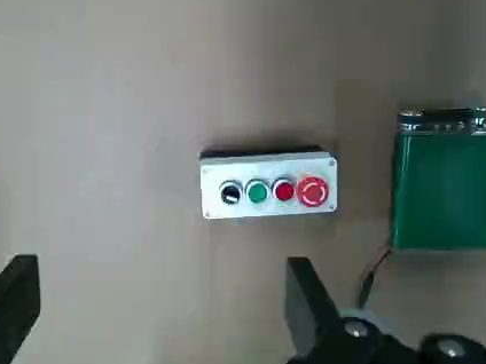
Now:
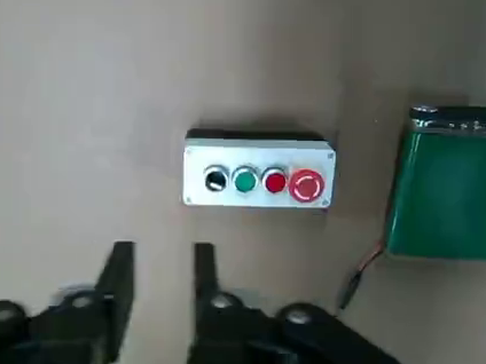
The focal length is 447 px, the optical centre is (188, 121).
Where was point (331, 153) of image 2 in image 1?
[333, 161]
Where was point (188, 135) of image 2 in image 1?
[202, 156]
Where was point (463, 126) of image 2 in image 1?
[448, 127]
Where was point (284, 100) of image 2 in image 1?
[285, 116]
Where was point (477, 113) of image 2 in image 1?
[459, 114]
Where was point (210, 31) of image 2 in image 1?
[213, 61]
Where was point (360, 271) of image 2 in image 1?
[373, 270]
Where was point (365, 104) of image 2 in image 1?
[358, 114]
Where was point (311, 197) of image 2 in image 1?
[318, 202]
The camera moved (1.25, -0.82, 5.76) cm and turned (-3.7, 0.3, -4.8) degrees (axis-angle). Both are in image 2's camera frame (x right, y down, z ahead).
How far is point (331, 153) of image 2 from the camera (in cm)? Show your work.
Match in image 1: (333, 161)
Lens distortion: small
With the camera's turn undone = (333, 161) rotated by (3.7, -0.3, 4.8) degrees = (327, 144)
Parallax in y = 144 - 153 = -9 px, too small to triangulate
Depth ≈ 49.7 cm
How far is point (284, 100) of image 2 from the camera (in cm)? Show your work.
Match in image 1: (285, 116)
Lens distortion: small
With the camera's turn undone = (285, 116) rotated by (3.7, -0.3, 4.8) degrees = (284, 95)
Parallax in y = 95 - 100 = -5 px, too small to triangulate
Depth ≈ 54.8 cm
